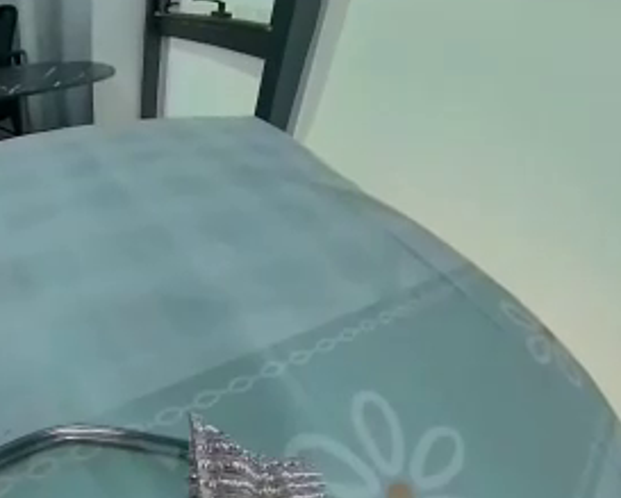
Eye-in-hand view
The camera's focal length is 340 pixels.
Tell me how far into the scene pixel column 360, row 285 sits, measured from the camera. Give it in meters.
0.369
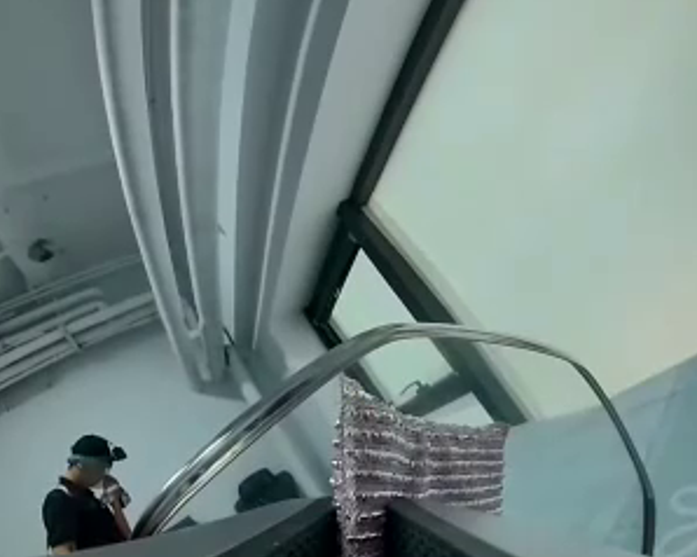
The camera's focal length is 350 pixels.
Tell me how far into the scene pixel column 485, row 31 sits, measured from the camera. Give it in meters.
0.893
